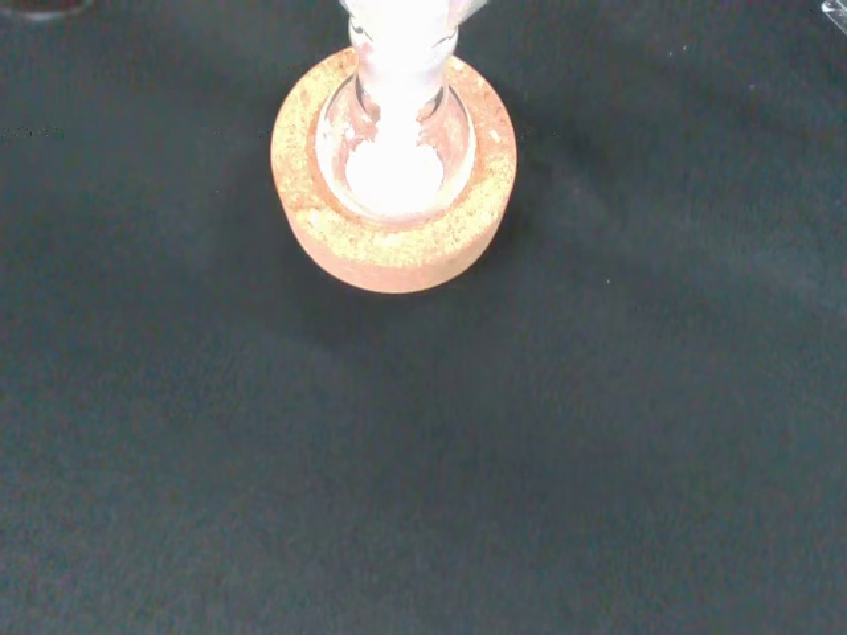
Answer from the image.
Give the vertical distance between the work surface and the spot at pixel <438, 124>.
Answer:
4.8 centimeters.
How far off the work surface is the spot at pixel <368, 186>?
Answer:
3.3 centimeters.
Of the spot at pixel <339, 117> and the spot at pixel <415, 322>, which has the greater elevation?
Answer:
The spot at pixel <339, 117>.
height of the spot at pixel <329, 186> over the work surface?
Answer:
3.0 centimeters.
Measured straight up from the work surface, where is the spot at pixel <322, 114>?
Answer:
3.4 centimeters.
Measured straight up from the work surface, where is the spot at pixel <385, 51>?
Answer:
9.0 centimeters.
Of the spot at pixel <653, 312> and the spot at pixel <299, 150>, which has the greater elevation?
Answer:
The spot at pixel <299, 150>.
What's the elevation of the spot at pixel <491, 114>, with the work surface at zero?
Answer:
2.8 centimeters.
